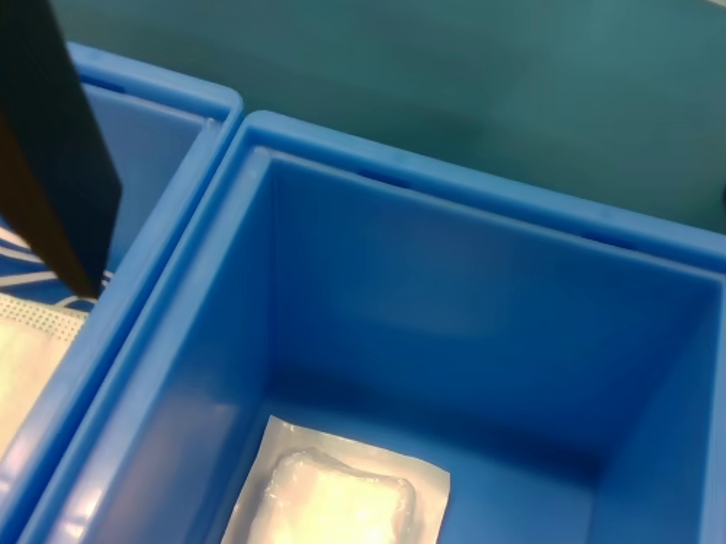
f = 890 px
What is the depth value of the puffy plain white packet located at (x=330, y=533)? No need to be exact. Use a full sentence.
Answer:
The puffy plain white packet located at (x=330, y=533) sits 29cm from the camera.
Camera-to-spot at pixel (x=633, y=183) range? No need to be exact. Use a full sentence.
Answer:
Judging by eye, the spot at pixel (x=633, y=183) is 43cm from the camera.
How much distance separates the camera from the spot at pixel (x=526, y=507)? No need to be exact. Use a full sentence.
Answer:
The range from the camera to the spot at pixel (x=526, y=507) is 32cm.
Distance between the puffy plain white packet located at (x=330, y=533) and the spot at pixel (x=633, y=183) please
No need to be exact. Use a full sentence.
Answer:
distance from the puffy plain white packet located at (x=330, y=533) to the spot at pixel (x=633, y=183) is roughly 24cm
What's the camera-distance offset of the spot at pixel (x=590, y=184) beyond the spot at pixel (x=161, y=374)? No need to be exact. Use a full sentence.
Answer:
Seen from the camera, the spot at pixel (x=590, y=184) lies further off than the spot at pixel (x=161, y=374) by about 22cm.
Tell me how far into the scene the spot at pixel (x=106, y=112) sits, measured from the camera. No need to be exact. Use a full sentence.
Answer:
The camera is separated from the spot at pixel (x=106, y=112) by 27cm.
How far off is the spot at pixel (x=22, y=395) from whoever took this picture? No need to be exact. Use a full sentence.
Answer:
The camera sees the spot at pixel (x=22, y=395) at a depth of 32cm.
